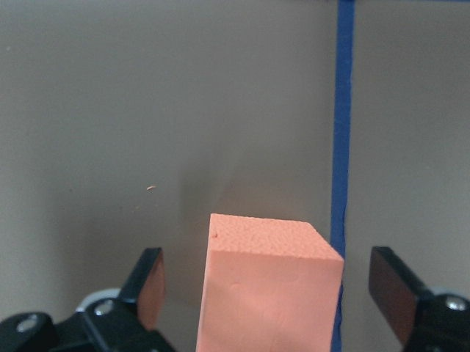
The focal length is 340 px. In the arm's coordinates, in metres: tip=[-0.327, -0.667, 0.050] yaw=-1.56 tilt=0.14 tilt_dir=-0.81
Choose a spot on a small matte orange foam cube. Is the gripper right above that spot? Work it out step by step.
Small matte orange foam cube: pixel (273, 276)
Where the gripper would land: (265, 258)
Gap right in the picture ~ 0.002 m
Gap up in the picture ~ -0.005 m
Picture right, in the arm's axes = (cos(yaw), sin(yaw)) = (cos(-1.56), sin(-1.56)) = (0.011, -1.000)
Picture up, in the arm's axes = (-sin(yaw), cos(yaw)) = (1.000, 0.011)
Move = gap right * picture right + gap up * picture up = 0.002 * (0.011, -1.000) + (-0.005) * (1.000, 0.011) = (-0.005, -0.002) m
New position = tip + move = (-0.327, -0.667) + (-0.005, -0.002) = (-0.332, -0.669) m
Distance to move = sqrt((-0.005)**2 + (-0.002)**2) = 0.005 m
Lined up (within 0.02 m)? 0.005 < 0.02, so yes
